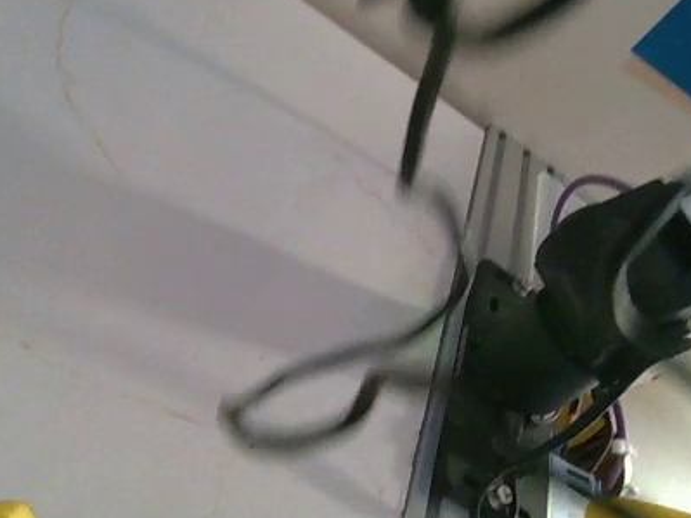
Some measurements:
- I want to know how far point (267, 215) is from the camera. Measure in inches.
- The depth is 16.4 in.
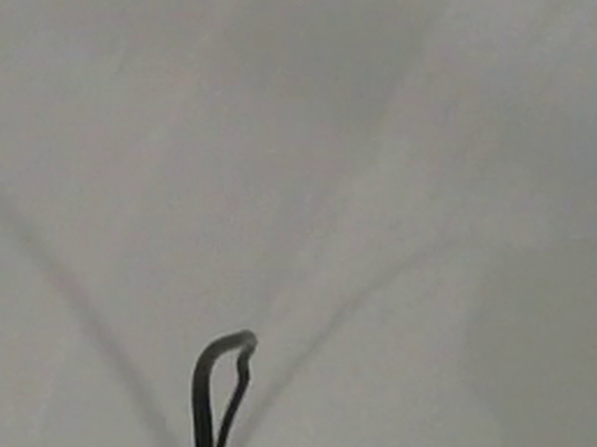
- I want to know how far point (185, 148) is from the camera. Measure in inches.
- The depth is 6.2 in.
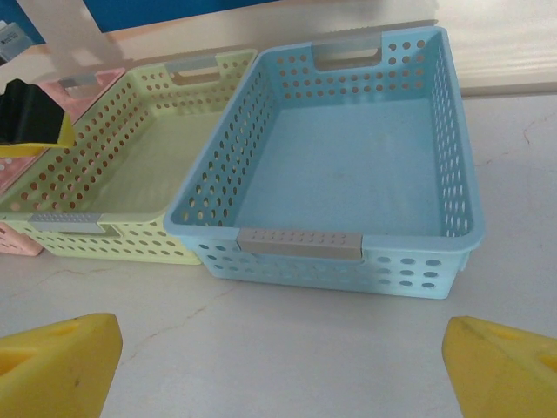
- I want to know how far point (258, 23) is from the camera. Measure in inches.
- The depth is 17.3 in.
